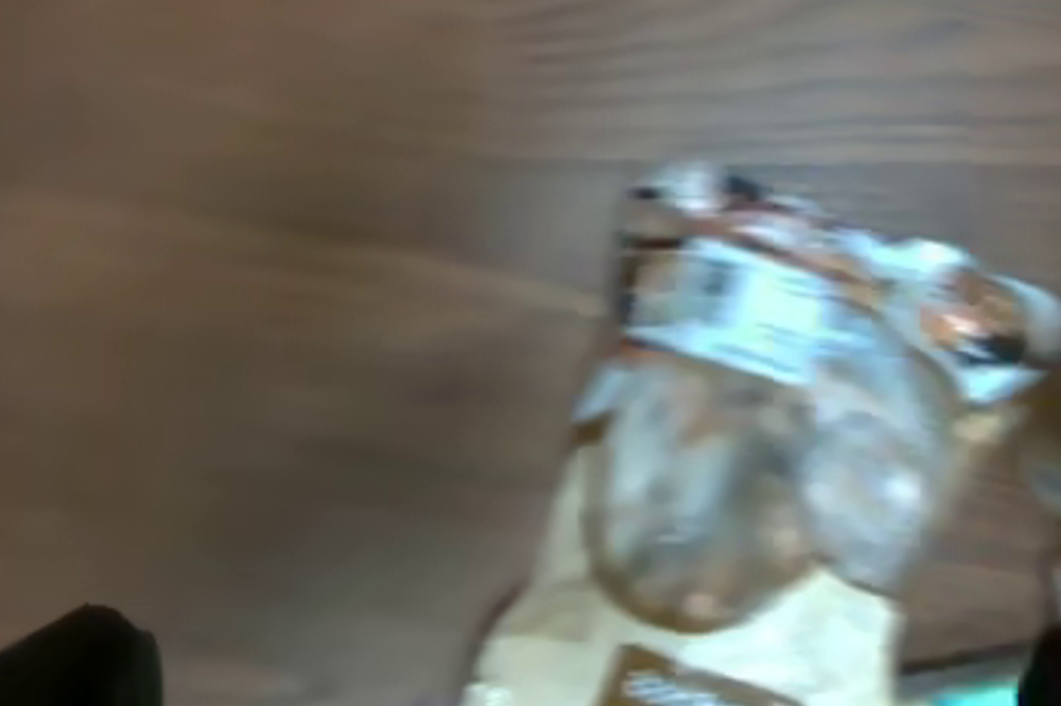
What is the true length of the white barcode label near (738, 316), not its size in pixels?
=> 56 millimeters
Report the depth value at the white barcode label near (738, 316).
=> 341 millimeters
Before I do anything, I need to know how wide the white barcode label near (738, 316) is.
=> 39 millimeters
